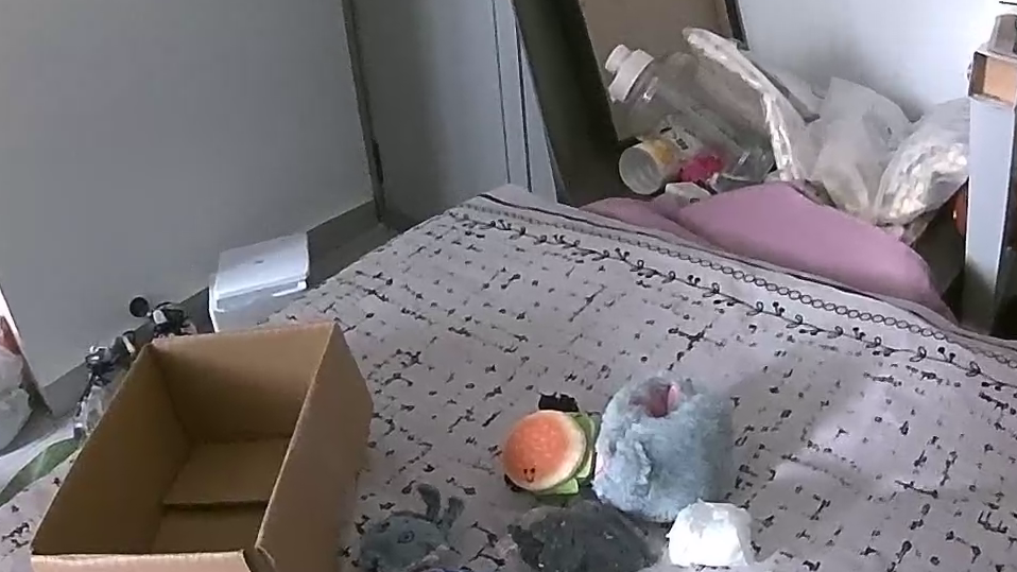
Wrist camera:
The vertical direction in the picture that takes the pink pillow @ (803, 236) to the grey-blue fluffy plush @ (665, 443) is down.
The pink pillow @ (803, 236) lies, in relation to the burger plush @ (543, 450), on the right side of it in the image.
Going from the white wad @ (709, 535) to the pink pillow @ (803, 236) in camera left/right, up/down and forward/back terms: 15.6 cm right, 23.4 cm up and 31.5 cm forward.
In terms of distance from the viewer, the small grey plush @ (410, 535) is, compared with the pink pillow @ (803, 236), closer.
